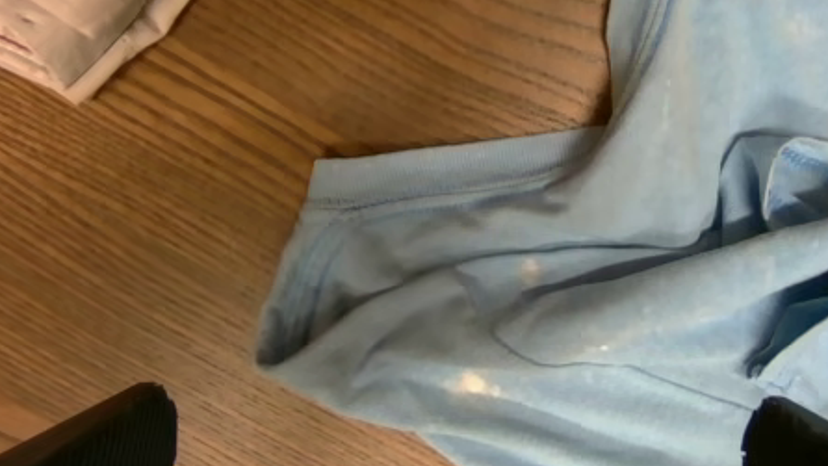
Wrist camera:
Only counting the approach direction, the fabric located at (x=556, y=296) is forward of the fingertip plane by 4.7 inches.
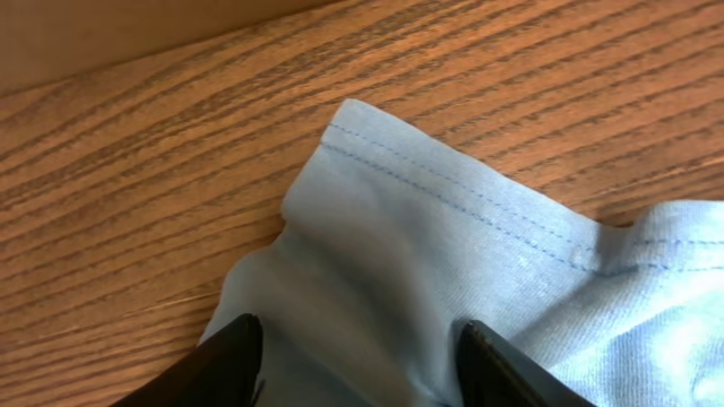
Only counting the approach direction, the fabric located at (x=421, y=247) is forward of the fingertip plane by 0.7 inches.
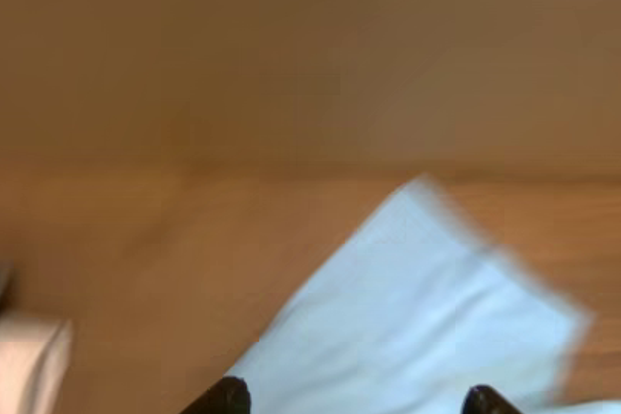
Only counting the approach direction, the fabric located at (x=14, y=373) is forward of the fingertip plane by 7.1 inches.
